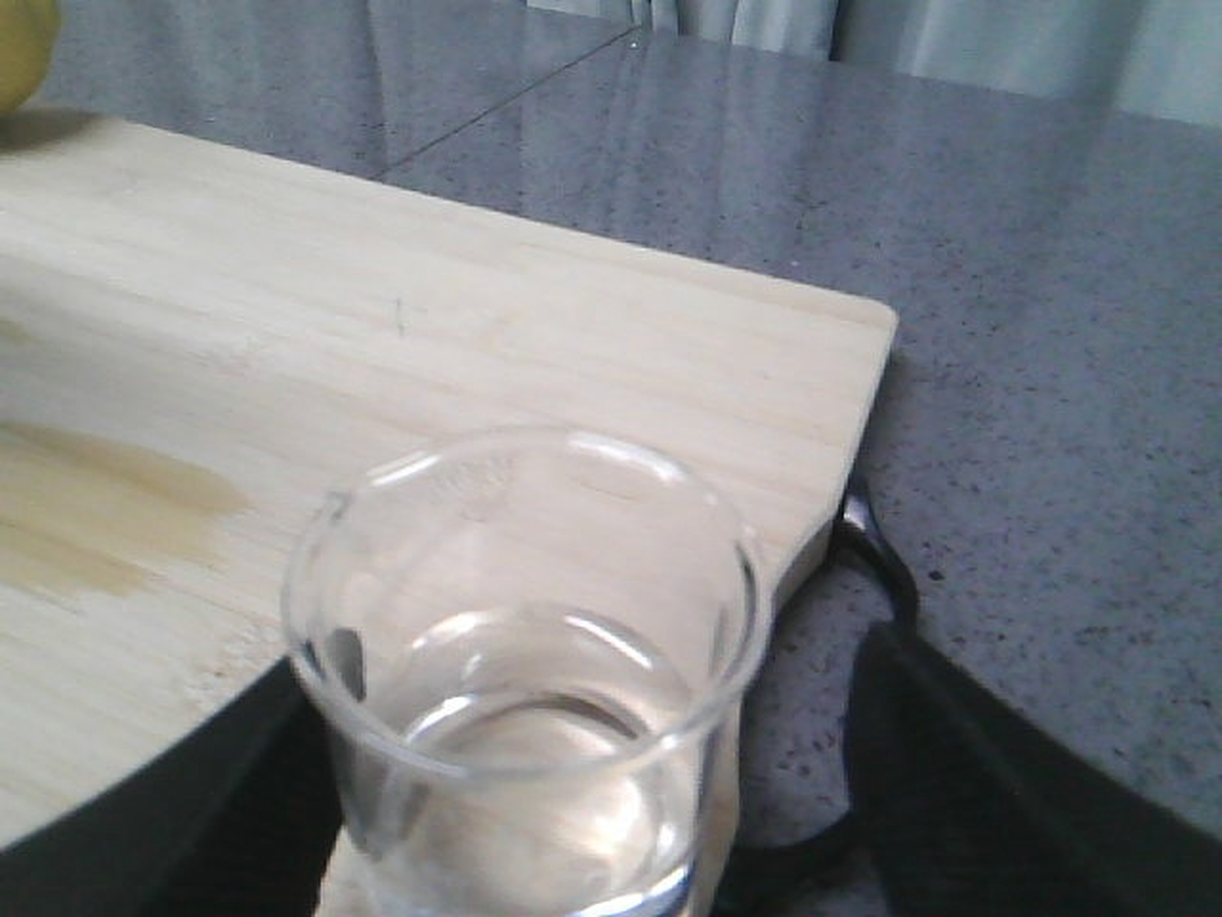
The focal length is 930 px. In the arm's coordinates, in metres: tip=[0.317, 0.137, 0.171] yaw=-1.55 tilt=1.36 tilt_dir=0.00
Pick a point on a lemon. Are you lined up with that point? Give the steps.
Lemon: at (20, 56)
Spot straight below the gripper: (619, 754)
Offset right in the image ≈ -0.197 m
Offset up in the image ≈ 0.260 m
Image right, in the arm's axes = (cos(yaw), sin(yaw)) = (cos(-1.55), sin(-1.55)) = (0.021, -1.000)
Image up, in the arm's axes = (-sin(yaw), cos(yaw)) = (1.000, 0.021)
Move = offset right × image right + offset up × image up = -0.197 × (0.021, -1.000) + 0.260 × (1.000, 0.021) = (0.256, 0.202) m
Target = tip + move = (0.317, 0.137) + (0.256, 0.202) = (0.573, 0.339) m
Distance to move = √(0.256² + 0.202²) = 0.326 m
Lined up (within 0.02 m)? 0.326 ≥ 0.02, so no
